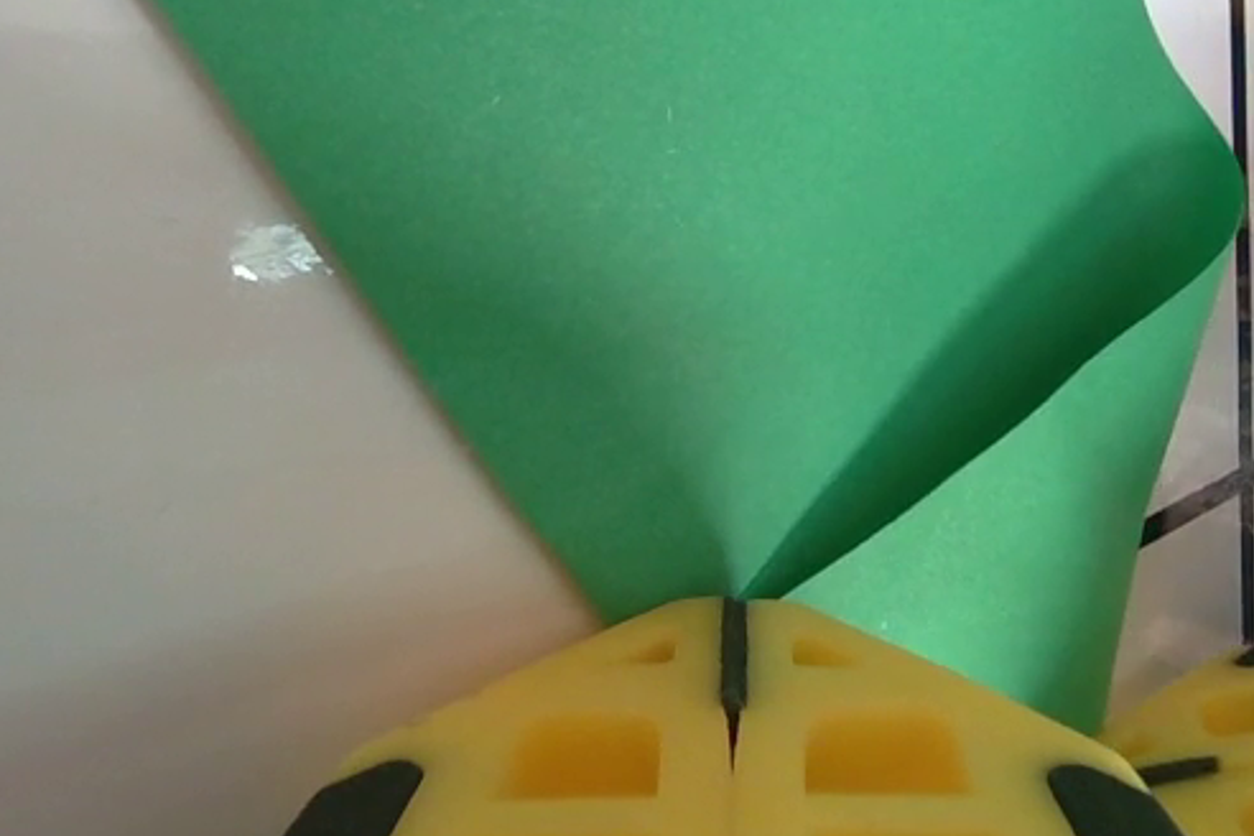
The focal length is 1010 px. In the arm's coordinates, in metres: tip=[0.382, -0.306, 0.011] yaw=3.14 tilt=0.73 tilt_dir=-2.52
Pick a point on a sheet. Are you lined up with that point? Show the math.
Sheet: at (674, 100)
Going straight down, the gripper lands at: (715, 640)
Gap right in the image ≈ -0.007 m
Gap up in the image ≈ 0.050 m
Image right, in the arm's axes = (cos(yaw), sin(yaw)) = (cos(3.14), sin(3.14)) = (-1.000, 0.002)
Image up, in the arm's axes = (-sin(yaw), cos(yaw)) = (-0.002, -1.000)
Move = gap right * image right + gap up * image up = -0.007 * (-1.000, 0.002) + 0.050 * (-0.002, -1.000) = (0.007, -0.050) m
Goal = tip + move = (0.382, -0.306) + (0.007, -0.050) = (0.389, -0.356) m
Distance to move = sqrt(0.007^2 + (-0.050)^2) = 0.050 m
Lined up (within 0.02 m)? 0.050 >= 0.02, so no
